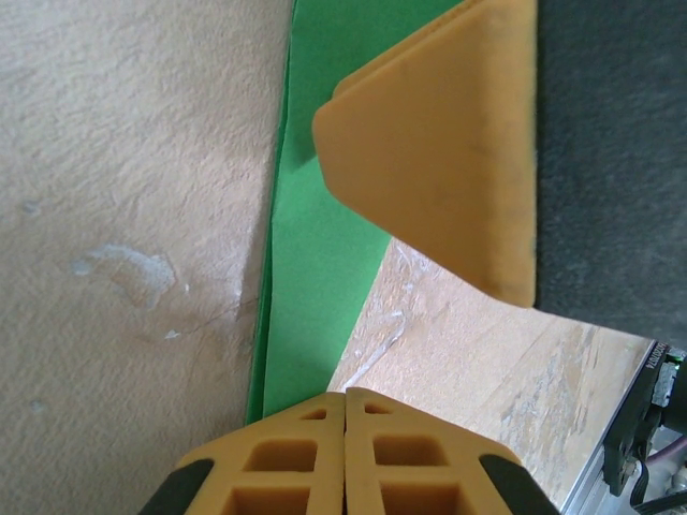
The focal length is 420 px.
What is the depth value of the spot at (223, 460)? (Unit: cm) 6.4
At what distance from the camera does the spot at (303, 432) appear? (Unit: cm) 7.2
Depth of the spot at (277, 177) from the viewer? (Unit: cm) 7.9
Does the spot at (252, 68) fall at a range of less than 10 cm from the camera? Yes.
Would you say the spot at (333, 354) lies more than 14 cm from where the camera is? No.
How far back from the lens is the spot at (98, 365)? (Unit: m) 0.065
